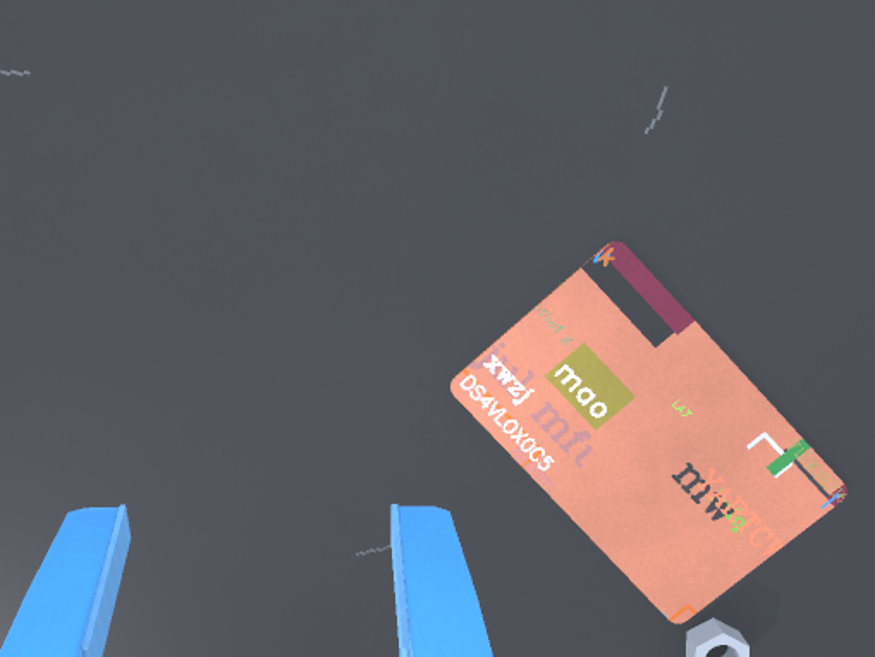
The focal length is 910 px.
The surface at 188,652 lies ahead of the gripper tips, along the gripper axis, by 0.07 m.
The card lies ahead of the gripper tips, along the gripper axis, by 0.09 m.
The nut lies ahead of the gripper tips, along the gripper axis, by 0.06 m.
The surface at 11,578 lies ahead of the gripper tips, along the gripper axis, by 0.08 m.
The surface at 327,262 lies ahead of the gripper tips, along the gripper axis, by 0.11 m.
